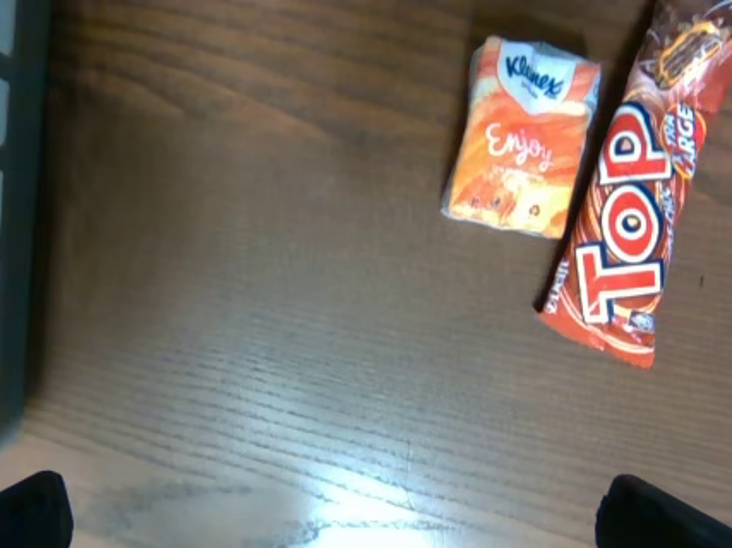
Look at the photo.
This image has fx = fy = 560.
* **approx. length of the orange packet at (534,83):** 7.6 cm.
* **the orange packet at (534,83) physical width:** 4.9 cm.
